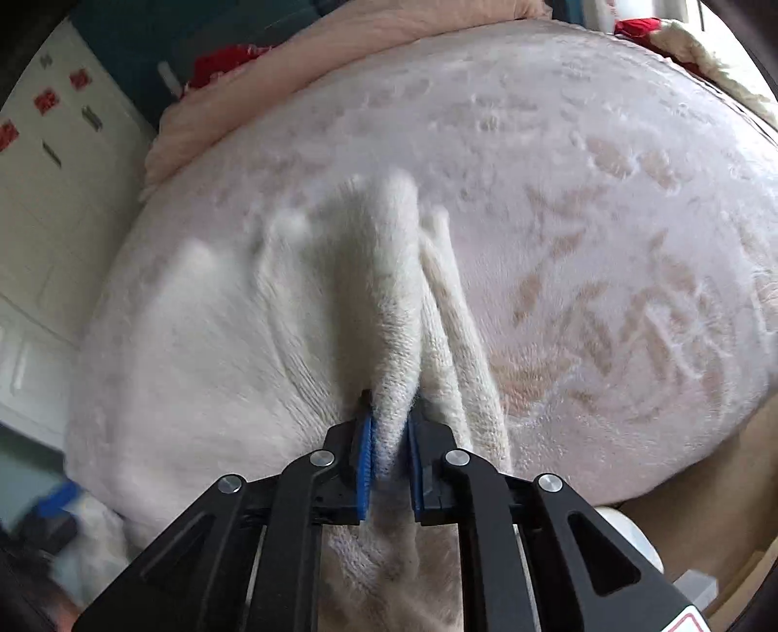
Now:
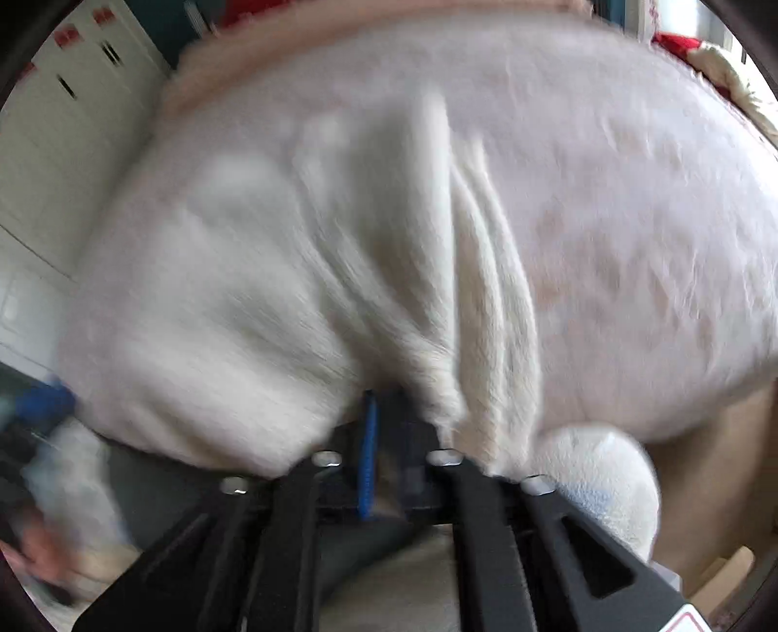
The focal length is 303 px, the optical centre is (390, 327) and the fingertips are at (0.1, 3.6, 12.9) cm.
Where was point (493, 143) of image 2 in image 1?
[461, 194]
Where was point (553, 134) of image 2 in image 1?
[526, 167]
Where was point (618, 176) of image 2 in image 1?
[601, 202]
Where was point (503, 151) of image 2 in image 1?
[473, 200]
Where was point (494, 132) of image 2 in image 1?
[462, 181]
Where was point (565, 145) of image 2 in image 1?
[540, 178]
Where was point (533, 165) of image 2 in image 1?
[506, 209]
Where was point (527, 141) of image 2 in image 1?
[498, 182]
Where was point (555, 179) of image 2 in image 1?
[531, 221]
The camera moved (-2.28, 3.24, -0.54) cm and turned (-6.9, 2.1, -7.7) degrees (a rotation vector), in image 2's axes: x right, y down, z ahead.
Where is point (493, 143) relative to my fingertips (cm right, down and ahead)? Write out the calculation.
Same point in image 1: (461, 194)
Lens distortion: too large to triangulate
Depth by eye ≈ 21.2 cm
Right of the camera ≈ 8.8 cm
Down from the camera ≈ -15.8 cm
Offset = (right, down, depth) - fingertips = (8.8, -15.8, 21.2) - (0.1, 3.6, 12.9) = (8.7, -19.4, 8.3) cm
Between the fingers? no
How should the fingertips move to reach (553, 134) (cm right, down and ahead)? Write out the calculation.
Same point in image 1: (526, 167)
Lens distortion: too large to triangulate
Depth by eye ≈ 20.3 cm
Right of the camera ≈ 14.8 cm
Down from the camera ≈ -17.5 cm
Offset = (right, down, depth) - fingertips = (14.8, -17.5, 20.3) - (0.1, 3.6, 12.9) = (14.7, -21.1, 7.4) cm
Between the fingers? no
